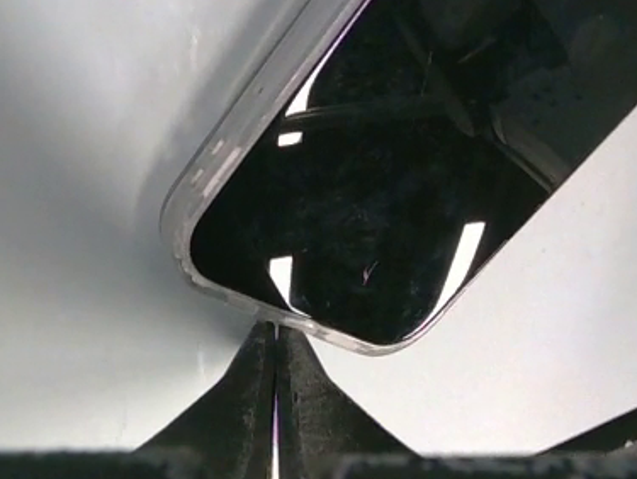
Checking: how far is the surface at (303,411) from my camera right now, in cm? Around 9 centimeters.
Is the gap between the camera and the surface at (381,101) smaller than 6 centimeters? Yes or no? No.
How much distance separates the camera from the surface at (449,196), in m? About 0.14 meters from the camera.
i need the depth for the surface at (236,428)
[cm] About 8 centimeters.
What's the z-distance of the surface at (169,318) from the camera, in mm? 130 millimeters, roughly.
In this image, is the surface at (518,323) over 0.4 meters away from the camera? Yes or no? No.
